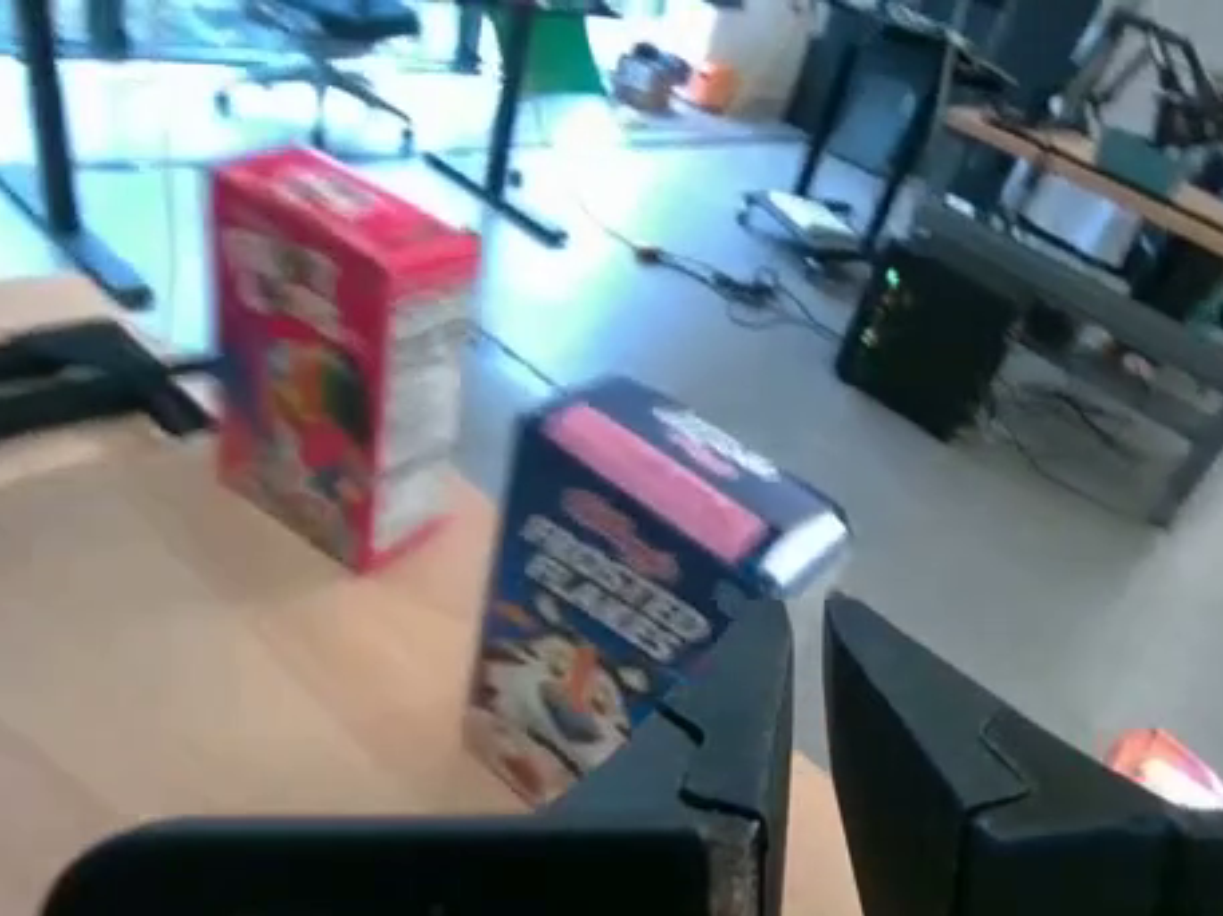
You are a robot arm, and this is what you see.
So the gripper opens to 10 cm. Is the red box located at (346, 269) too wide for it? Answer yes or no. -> no
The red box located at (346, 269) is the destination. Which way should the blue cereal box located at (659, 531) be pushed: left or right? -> left
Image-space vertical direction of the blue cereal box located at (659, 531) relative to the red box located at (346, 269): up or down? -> down
